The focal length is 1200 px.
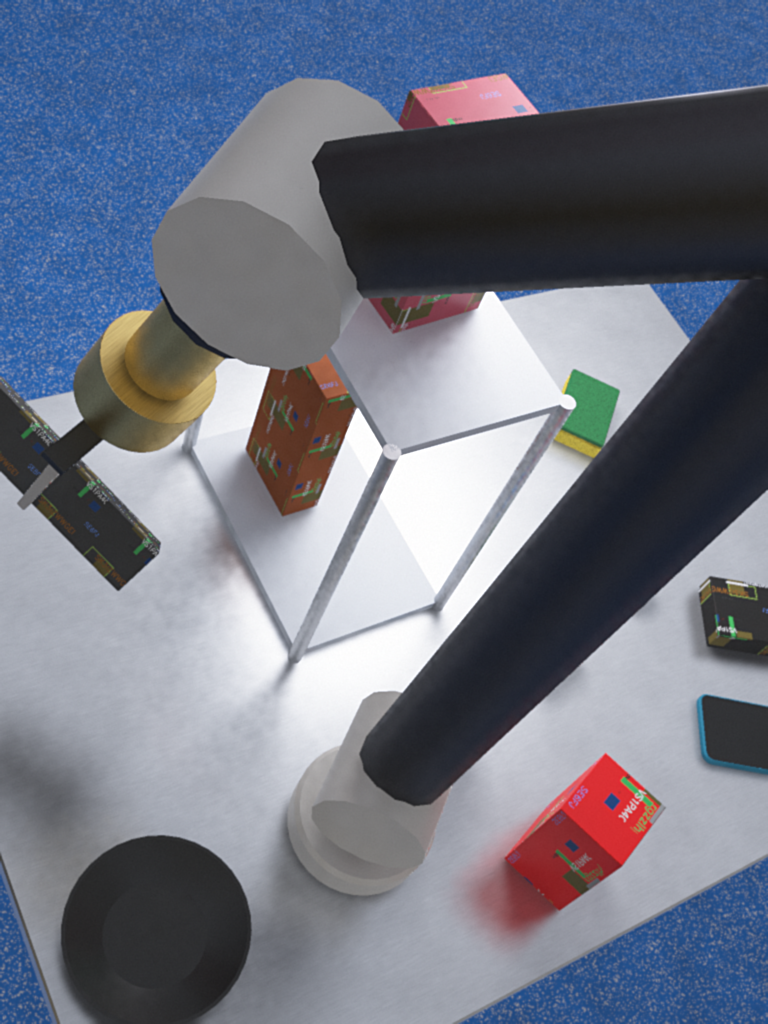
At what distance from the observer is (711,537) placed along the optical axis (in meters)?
0.57

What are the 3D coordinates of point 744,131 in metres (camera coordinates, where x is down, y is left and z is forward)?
(-0.136, -0.129, 0.428)

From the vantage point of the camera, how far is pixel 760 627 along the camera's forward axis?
4.008 ft

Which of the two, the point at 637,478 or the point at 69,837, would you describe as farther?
the point at 69,837

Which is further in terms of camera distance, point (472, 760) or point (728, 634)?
point (728, 634)

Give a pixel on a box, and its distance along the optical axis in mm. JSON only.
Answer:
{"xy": [299, 433], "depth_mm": 1072}

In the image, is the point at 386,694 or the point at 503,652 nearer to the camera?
the point at 503,652

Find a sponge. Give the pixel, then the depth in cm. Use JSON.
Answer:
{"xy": [588, 413], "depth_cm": 132.3}

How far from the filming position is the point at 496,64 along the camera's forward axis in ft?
9.51

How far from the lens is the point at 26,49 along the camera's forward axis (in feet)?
8.11

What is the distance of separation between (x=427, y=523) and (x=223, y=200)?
737mm

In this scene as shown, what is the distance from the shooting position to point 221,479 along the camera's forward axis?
1162mm

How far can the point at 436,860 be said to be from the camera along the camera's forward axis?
102.1 cm

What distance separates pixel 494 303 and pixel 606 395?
437mm

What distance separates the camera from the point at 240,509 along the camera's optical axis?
1.15 m

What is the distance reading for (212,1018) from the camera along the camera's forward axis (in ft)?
2.97

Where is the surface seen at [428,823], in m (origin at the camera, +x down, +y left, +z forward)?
(0.231, -0.033, 0.891)

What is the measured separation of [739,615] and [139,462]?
2.038 ft

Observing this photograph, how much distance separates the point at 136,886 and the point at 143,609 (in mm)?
248
